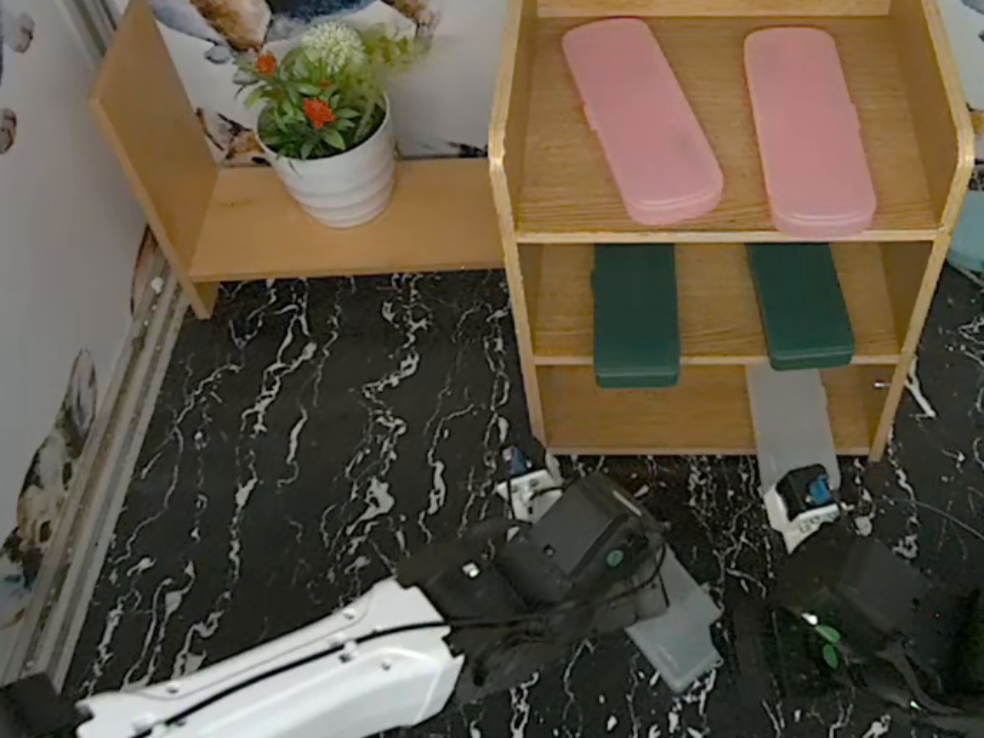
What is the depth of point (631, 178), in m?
0.777
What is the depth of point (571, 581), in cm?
63.2
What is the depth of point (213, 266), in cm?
107.7
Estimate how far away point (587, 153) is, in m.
0.808
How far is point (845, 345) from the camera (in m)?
0.861
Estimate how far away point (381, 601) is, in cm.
56.5
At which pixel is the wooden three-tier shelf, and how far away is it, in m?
(901, 85), 0.862 m
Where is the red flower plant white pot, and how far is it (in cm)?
(325, 117), 99.5 cm
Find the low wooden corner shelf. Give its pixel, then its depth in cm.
(223, 222), 111.7 cm
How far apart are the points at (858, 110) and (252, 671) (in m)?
0.565
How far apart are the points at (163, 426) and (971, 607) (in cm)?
77.6
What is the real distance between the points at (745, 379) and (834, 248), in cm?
16.5
